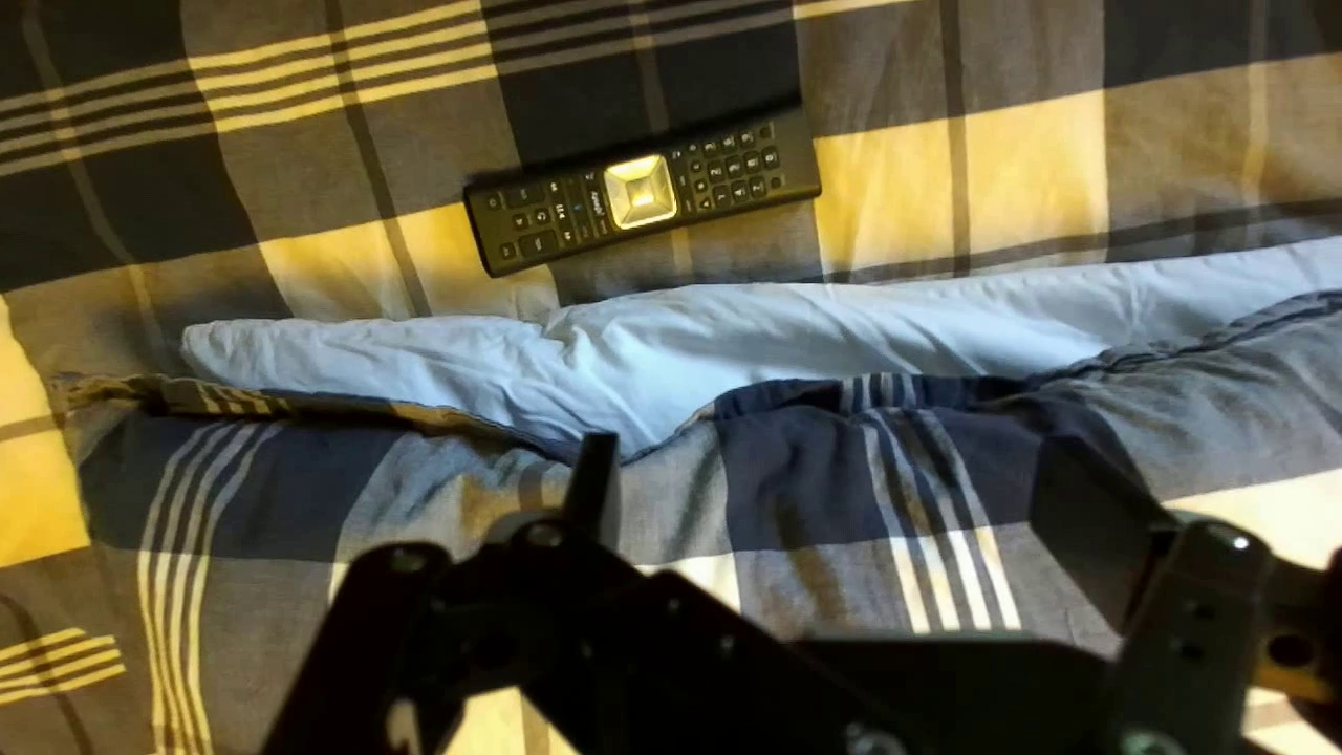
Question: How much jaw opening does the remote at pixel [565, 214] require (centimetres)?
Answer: approx. 4.7 cm

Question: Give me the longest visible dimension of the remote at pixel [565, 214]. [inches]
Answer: approx. 7.4 in

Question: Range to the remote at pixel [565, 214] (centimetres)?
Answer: approx. 41.0 cm

